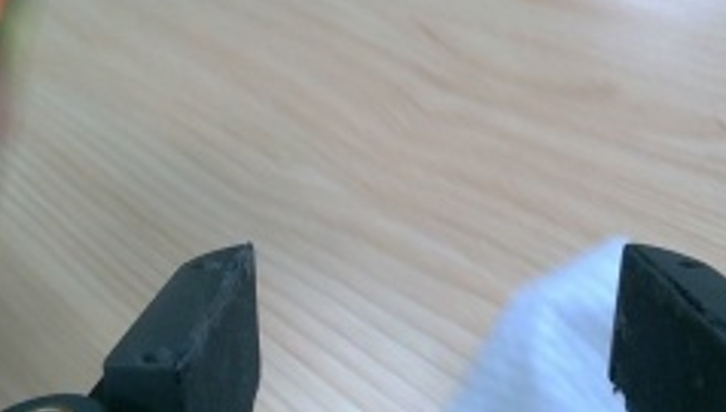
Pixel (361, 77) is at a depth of eleven inches.
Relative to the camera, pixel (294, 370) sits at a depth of seven inches.
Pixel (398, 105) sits ten inches from the camera.
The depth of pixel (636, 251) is four inches.
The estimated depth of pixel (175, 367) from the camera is three inches.
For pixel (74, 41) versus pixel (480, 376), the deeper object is pixel (74, 41).
